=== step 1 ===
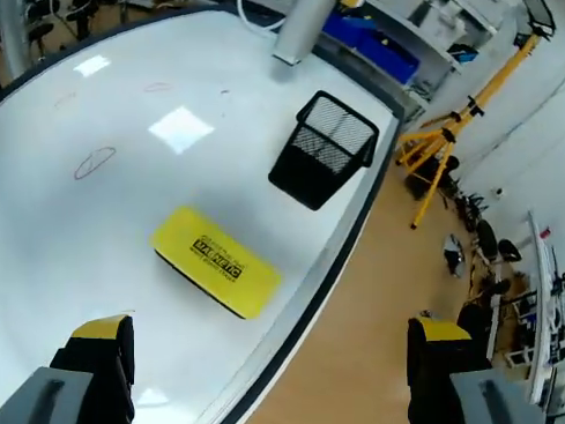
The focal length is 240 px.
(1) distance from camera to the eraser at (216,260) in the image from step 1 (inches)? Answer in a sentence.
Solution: It's 7.6 inches away.
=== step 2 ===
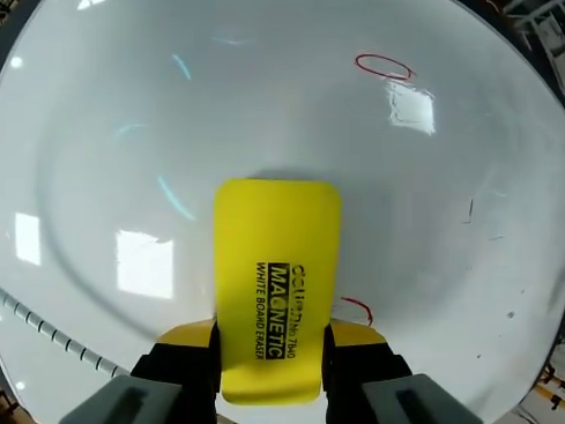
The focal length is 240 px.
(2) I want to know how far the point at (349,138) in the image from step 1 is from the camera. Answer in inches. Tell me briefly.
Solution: 10.2 inches.
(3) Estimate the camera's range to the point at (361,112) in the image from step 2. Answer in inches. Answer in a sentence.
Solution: I'd estimate 4.8 inches.
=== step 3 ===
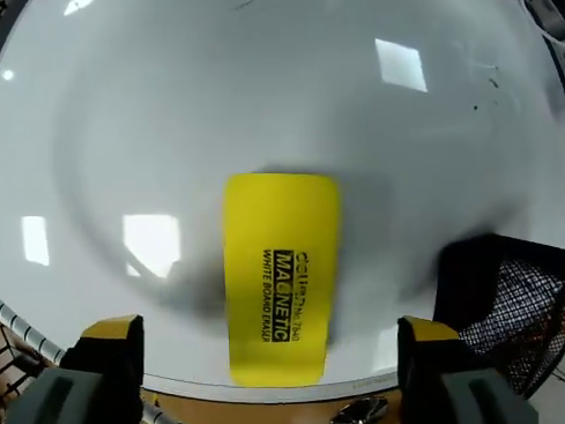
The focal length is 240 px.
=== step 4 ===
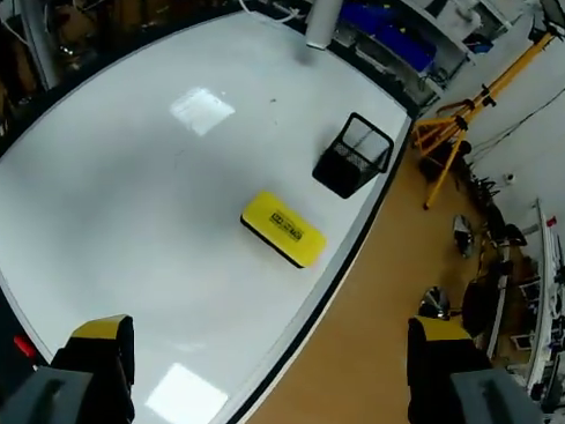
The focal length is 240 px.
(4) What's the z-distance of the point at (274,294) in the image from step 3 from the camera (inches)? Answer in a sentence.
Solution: I'd say 4.0 inches.
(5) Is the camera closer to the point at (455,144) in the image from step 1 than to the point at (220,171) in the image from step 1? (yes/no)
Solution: No.
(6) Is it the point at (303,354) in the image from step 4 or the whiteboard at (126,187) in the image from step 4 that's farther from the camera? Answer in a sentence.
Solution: I'd go with the point at (303,354) in the image from step 4.
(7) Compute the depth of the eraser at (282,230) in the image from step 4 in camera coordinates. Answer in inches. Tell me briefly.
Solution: 12.0 inches, roughly.
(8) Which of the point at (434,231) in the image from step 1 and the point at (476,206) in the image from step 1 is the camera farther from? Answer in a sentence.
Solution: The point at (476,206) in the image from step 1 sits farther back.
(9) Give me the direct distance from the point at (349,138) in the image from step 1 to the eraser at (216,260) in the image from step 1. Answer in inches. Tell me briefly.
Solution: roughly 7.5 inches
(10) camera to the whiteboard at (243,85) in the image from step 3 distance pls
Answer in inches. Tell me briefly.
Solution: Looks like 4.8 inches.
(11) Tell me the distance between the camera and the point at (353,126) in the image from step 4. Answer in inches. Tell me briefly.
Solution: Maybe 13.2 inches.
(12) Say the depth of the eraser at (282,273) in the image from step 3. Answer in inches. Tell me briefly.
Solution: 4.0 inches.
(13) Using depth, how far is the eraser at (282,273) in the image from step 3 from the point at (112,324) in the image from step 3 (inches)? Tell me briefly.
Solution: 2.9 inches or so.
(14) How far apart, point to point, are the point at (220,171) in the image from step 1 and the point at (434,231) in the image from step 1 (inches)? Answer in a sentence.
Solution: It's about 73.9 inches.
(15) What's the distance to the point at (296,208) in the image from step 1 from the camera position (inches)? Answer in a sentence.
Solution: I'd say 10.9 inches.
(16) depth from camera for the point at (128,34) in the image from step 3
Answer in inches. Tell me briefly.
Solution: Somewhere near 4.4 inches.
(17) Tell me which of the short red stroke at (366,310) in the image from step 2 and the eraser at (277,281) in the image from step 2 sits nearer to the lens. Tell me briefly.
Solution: the eraser
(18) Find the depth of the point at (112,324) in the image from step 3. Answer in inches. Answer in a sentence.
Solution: I'd estimate 2.7 inches.
